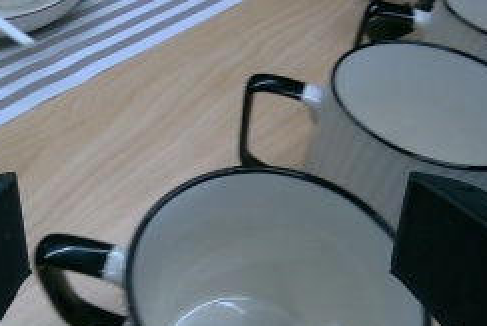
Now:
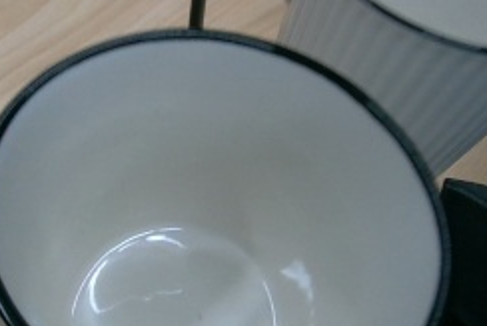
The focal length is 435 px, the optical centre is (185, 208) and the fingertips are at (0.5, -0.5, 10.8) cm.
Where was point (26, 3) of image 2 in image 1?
[104, 114]
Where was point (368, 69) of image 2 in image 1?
[374, 181]
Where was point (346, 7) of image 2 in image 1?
[355, 136]
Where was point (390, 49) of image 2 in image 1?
[389, 166]
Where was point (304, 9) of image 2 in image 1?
[326, 134]
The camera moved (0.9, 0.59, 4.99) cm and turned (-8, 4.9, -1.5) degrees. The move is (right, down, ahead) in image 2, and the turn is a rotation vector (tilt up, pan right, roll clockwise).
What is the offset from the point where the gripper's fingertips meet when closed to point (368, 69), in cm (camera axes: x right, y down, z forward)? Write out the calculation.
In image 1: (374, 181)
Lens distortion: small
With the camera's turn undone = (374, 181) rotated by (8, -4.9, 1.5) degrees = (335, 125)
Shift in y = 125 − 69 = 56 px
Pixels from centre = 125 − 208 = -83 px
Depth = (focal length × move down − pixels from centre × move ahead) / shift = (435 × 0.59 − (-83) × 4.99) / 56 = (256.65 − (-414.17)) / 56 = 670.82 / 56 = 12.0 cm
Right of the camera = (x − centre x) × depth / focal length = (368 − 185) × 12.0 / 435 = 5.0 cm
Down from the camera = (y − centre y) × depth / focal length = (69 − 208) × 12.0 / 435 = -3.8 cm
From the fingertips = (right, down, depth) − fingertips = (5.0, -3.8, 12.0) − (0.5, -0.5, 10.8) = (4.5, -3.3, 1.2) cm
Between the fingers? no
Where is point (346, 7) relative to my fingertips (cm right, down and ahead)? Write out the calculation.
In image 1: (355, 136)
Lens distortion: small
With the camera's turn undone = (355, 136) rotated by (8, -4.9, 1.5) degrees = (321, 79)
Shift in y = 79 − 7 = 72 px
Pixels from centre = 79 − 208 = -129 px
Depth = (focal length × move down − pixels from centre × move ahead) / shift = (435 × 0.59 − (-129) × 4.99) / 72 = (256.65 − (-643.71)) / 72 = 900.36 / 72 = 12.5 cm
Right of the camera = (x − centre x) × depth / focal length = (346 − 185) × 12.5 / 435 = 4.6 cm
Down from the camera = (y − centre y) × depth / focal length = (7 − 208) × 12.5 / 435 = -5.8 cm
From the fingertips = (right, down, depth) − fingertips = (4.6, -5.8, 12.5) − (0.5, -0.5, 10.8) = (4.1, -5.3, 1.7) cm
Between the fingers? no
